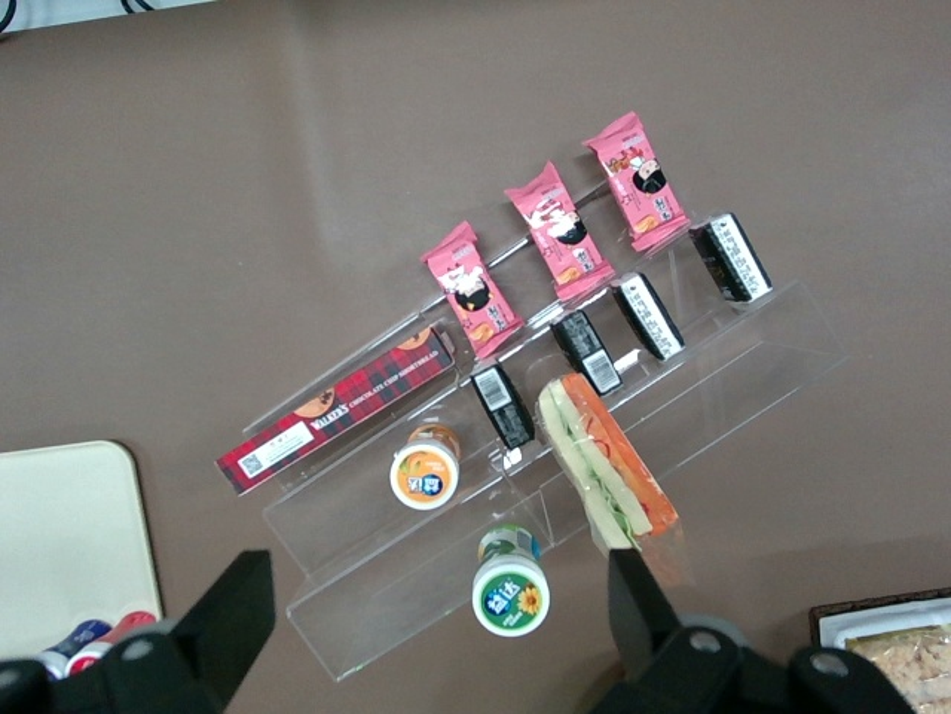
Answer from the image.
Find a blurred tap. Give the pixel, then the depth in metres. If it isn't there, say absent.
absent
